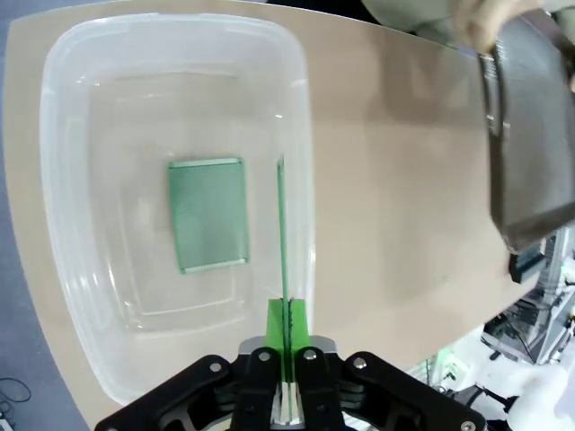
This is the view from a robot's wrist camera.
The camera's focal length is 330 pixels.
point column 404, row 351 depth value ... 546 millimeters
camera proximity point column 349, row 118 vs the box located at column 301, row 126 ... the box located at column 301, row 126
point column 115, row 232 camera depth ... 301 millimeters
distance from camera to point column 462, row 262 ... 567 millimeters
